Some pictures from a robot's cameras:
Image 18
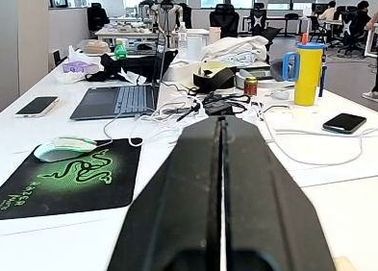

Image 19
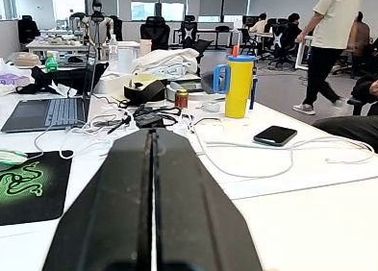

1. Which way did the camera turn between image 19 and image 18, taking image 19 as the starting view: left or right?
Left.
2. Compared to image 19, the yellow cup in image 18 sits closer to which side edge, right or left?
Right.
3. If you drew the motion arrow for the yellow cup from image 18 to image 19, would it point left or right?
Left.
